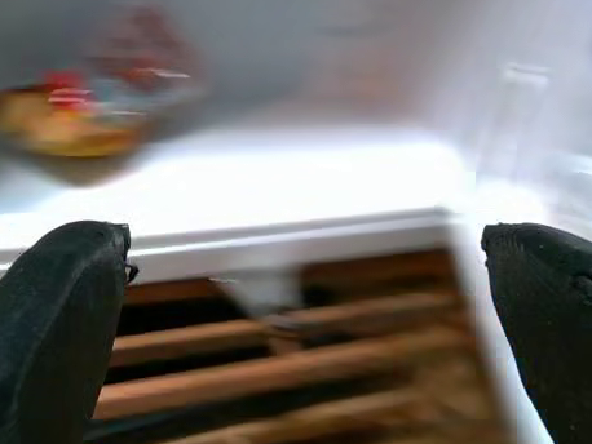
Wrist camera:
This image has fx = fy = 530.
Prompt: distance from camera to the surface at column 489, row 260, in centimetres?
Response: 10.3

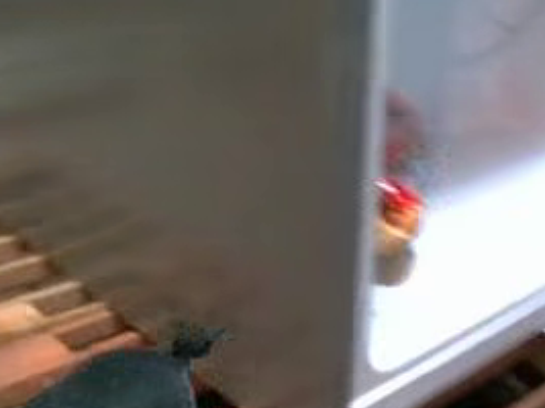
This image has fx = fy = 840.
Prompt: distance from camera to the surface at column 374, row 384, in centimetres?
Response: 39.0

